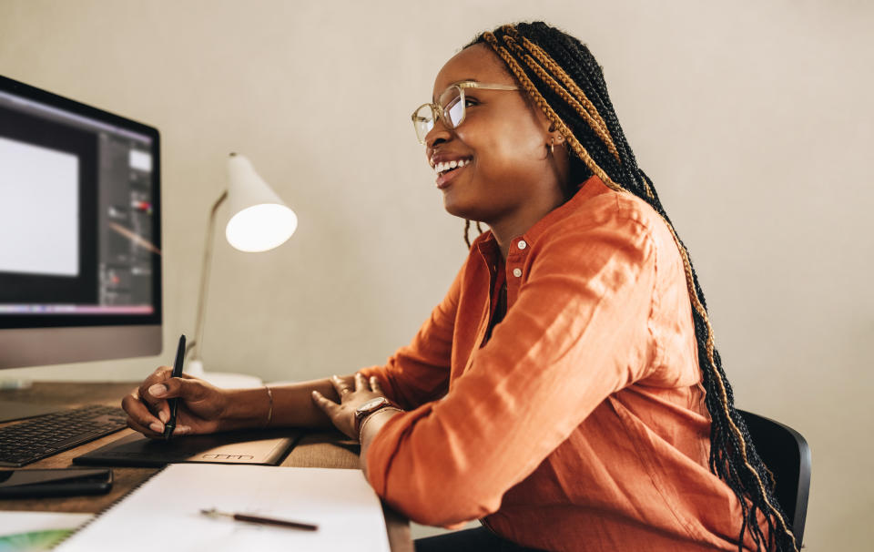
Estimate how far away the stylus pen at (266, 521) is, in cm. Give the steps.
Edges: (199, 511), (318, 529)
Real span across the view: about 11.5 cm
Span in pixels = sqrt((318 - 199)^2 + (529 - 511)^2) = 120 px
Focal length: about 510 px
Distance = focal length * real span / span in pixels = 510 * 11.5 / 120 = 48.9 cm
